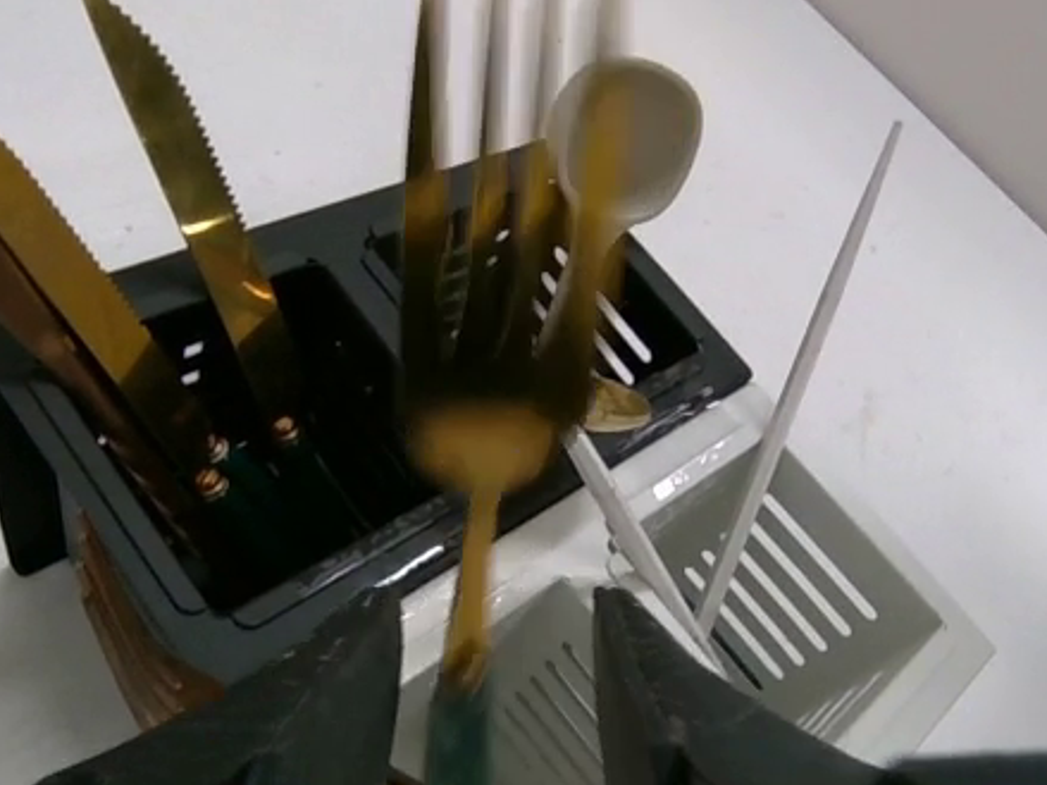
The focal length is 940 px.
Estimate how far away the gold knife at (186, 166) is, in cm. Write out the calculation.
True span ~ 10.2 cm
Edge pixels: (114, 3), (292, 407)
Apparent span = sqrt((292 - 114)**2 + (407 - 3)**2) = 441 px
Distance from the camera = focal length * true span / apparent span = 940 * 10.2 / 441 = 21.7 cm
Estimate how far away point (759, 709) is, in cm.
9.3
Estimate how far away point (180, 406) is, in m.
0.231
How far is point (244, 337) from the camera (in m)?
0.237
